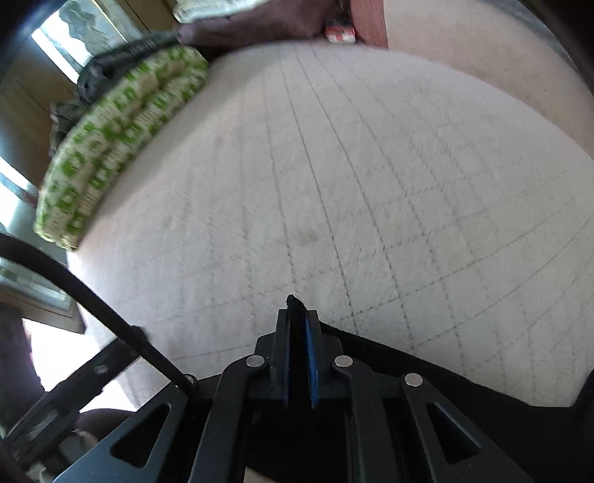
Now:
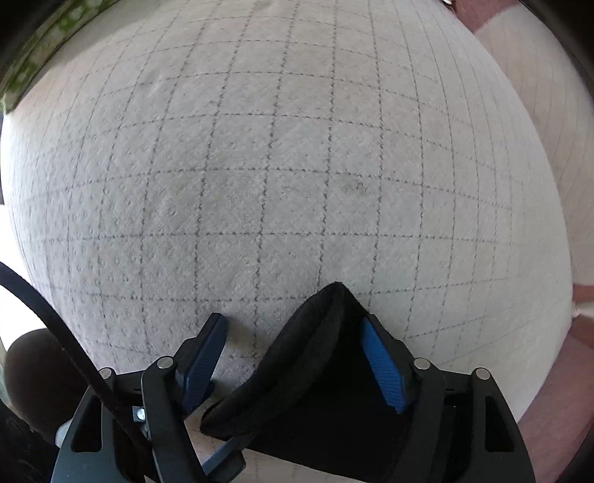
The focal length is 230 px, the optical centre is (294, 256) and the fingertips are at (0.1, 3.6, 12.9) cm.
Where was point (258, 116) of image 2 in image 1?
[235, 222]
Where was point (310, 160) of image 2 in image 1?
[273, 236]
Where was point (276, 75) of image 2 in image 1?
[240, 191]
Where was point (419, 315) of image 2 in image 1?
[419, 319]
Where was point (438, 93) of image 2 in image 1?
[361, 129]
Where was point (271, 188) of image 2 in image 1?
[252, 264]
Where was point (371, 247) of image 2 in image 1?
[338, 277]
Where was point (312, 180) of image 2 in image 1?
[277, 248]
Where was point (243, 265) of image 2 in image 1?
[244, 321]
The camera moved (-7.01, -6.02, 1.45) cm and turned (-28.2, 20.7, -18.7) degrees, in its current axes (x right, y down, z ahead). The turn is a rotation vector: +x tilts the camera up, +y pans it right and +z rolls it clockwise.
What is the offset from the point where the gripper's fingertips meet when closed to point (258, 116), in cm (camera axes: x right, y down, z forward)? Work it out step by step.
Same point in image 1: (235, 222)
Lens distortion: large, but it mostly cancels out here
Without the rotation = (235, 222) rotated by (28.2, -20.7, 18.7) degrees = (145, 15)
Parallax in x = 145 - 258 = -113 px
Pixels from centre = 145 - 294 = -149 px
Depth = (focal length · move right - pixels from centre · move ahead) / parallax = (230 · (-7.01) - (-149) · 1.45) / (-113) = (-1612.3 - (-216.05)) / (-113) = -1396.25 / (-113) = 12.4 cm
Right of the camera ≈ -2.2 cm
Down from the camera ≈ -8.9 cm
Offset = (right, down, depth) - fingertips = (-2.2, -8.9, 12.4) - (0.1, 3.6, 12.9) = (-2.3, -12.5, -0.5) cm
Between the fingers? no
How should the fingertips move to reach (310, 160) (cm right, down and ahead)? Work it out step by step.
Same point in image 1: (273, 236)
Lens distortion: small
Without the rotation = (273, 236) rotated by (28.2, -20.7, 18.7) degrees = (201, 71)
Parallax in x = 201 - 310 = -109 px
Pixels from centre = 201 - 294 = -93 px
Depth = (focal length · move right - pixels from centre · move ahead) / parallax = (230 · (-7.01) - (-93) · 1.45) / (-109) = (-1612.3 - (-134.85)) / (-109) = -1477.45 / (-109) = 13.6 cm
Right of the camera ≈ 1.0 cm
Down from the camera ≈ -6.0 cm
Offset = (right, down, depth) - fingertips = (1.0, -6.0, 13.6) - (0.1, 3.6, 12.9) = (0.9, -9.6, 0.7) cm
Between the fingers? no
